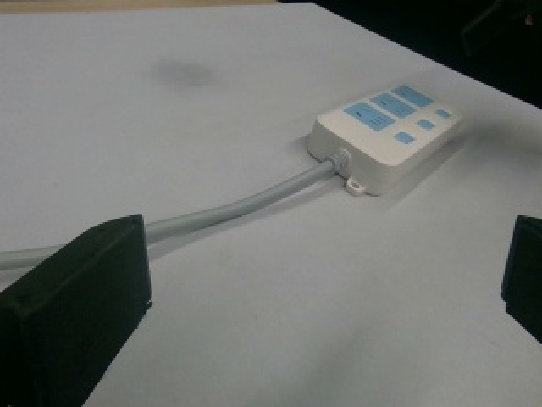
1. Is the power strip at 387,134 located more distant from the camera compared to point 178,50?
No
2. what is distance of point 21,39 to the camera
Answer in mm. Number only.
325
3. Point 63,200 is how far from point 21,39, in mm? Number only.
209
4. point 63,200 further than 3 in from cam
Yes
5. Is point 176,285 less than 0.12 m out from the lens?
No
